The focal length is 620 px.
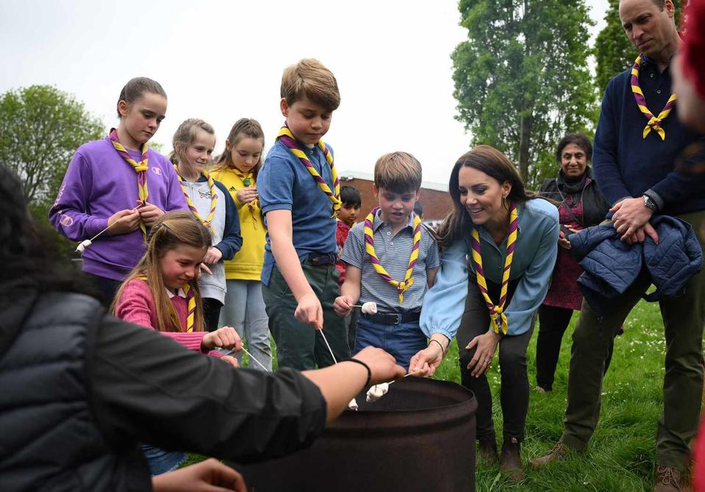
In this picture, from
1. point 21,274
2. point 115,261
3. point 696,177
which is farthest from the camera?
point 115,261

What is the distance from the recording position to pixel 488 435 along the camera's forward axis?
330 centimetres

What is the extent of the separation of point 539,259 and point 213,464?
7.07ft

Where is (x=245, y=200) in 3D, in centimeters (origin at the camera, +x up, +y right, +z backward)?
(33, -77, -452)

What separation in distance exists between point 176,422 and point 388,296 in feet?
7.27

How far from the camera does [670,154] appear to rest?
2.95m

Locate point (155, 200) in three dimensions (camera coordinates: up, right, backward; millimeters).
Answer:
(266, -1148, -3637)

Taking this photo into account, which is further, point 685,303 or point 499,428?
point 499,428

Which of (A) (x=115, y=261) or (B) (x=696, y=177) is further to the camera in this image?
(A) (x=115, y=261)

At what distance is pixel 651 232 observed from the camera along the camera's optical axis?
2.89 meters

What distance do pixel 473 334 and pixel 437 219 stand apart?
2626mm

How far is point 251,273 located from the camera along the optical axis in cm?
436

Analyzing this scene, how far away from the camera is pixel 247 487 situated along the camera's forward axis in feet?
6.65

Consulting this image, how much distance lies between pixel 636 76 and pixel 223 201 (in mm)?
2690

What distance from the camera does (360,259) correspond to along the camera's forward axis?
11.3ft

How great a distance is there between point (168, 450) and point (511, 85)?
1102 inches

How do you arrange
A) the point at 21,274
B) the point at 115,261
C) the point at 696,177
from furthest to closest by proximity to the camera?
the point at 115,261 > the point at 696,177 > the point at 21,274

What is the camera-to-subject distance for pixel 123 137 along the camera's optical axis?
11.9 ft

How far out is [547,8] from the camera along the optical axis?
2820 cm

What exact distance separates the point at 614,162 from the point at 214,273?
2.46 m

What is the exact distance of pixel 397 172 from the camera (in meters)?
3.30

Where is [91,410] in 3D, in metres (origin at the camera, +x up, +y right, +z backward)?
(-0.30, -0.48, -1.15)

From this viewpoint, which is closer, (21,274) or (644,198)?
(21,274)
